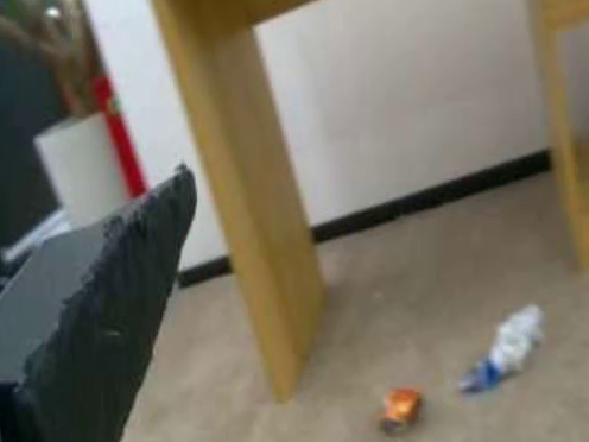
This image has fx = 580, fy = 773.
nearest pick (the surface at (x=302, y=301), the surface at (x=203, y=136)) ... the surface at (x=203, y=136)
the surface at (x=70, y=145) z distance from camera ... 2.15 metres
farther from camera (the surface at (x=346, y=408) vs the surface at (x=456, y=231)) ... the surface at (x=456, y=231)
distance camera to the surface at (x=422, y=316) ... 1.26 metres
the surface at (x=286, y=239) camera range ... 1.39 metres
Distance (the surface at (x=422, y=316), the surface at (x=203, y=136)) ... 0.55 metres
